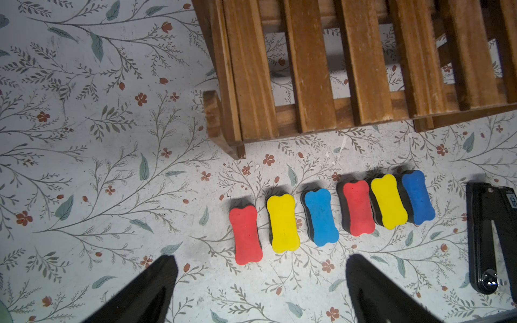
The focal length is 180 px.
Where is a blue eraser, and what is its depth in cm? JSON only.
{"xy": [324, 233], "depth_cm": 24.3}
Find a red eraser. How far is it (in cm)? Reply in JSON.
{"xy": [243, 217], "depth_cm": 23.6}
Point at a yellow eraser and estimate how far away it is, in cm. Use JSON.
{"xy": [284, 238], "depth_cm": 23.9}
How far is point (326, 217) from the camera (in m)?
0.244
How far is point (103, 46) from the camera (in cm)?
25.2
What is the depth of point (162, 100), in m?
0.255
